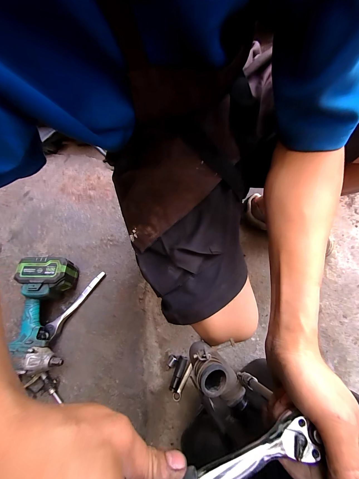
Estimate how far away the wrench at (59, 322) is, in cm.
54.3
